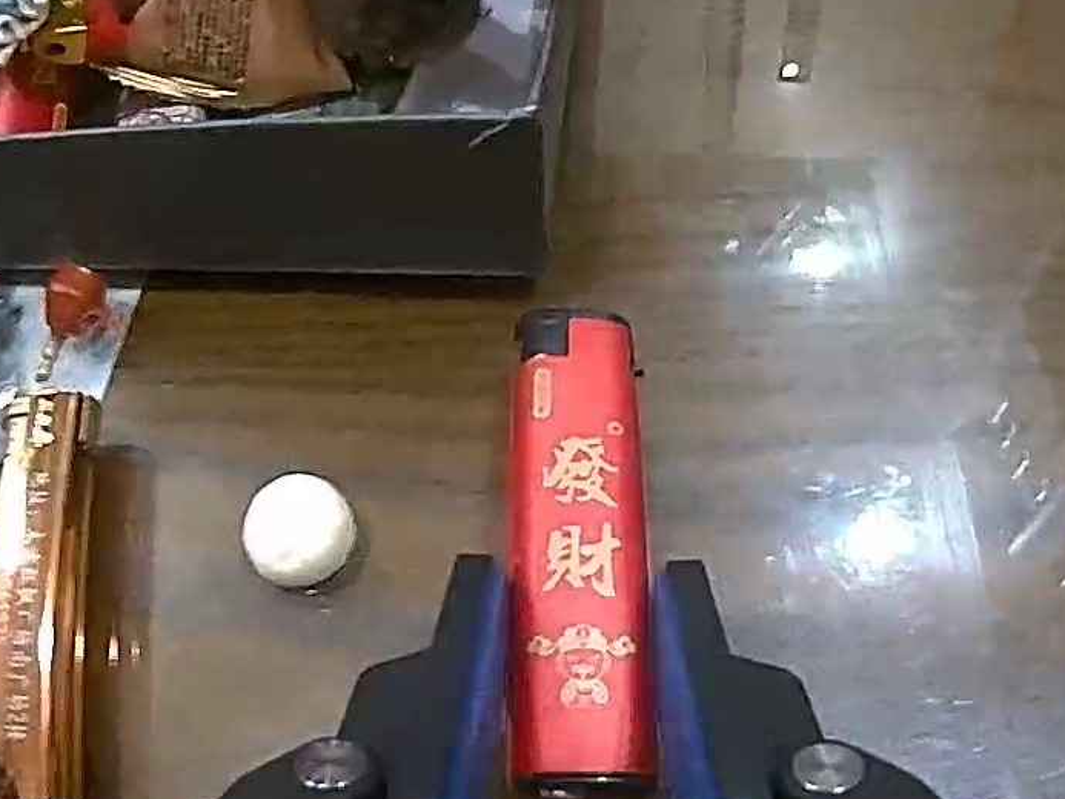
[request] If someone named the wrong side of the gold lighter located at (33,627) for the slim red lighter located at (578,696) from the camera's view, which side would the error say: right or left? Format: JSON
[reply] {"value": "left"}
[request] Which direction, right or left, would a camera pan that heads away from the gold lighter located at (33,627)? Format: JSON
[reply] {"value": "right"}
